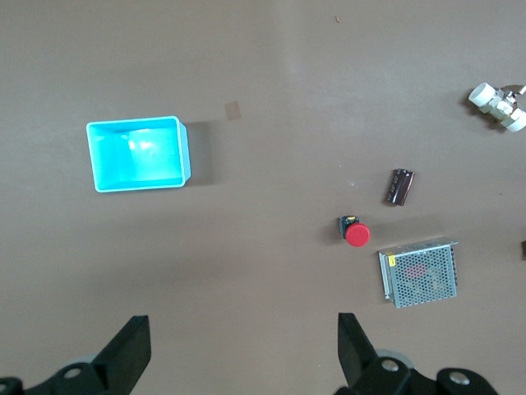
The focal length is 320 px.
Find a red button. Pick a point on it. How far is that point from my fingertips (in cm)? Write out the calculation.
Where the fingertips would meet: at (245, 321), depth ~ 16.4 cm
Red button: at (357, 234), depth ~ 50.6 cm
Forward = object depth - fingertip depth = 50.6 - 16.4 = 34.2 cm
Right of the fingertips ~ 15.6 cm
Down from the fingertips ~ -1.0 cm
Total distance = sqrt(forward**2 + right**2 + down**2) = sqrt(34.2**2 + 15.6**2 + (-1.0)**2) = 37.6 cm
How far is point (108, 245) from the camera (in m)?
0.59
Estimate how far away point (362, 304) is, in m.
0.60
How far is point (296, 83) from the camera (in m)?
0.54
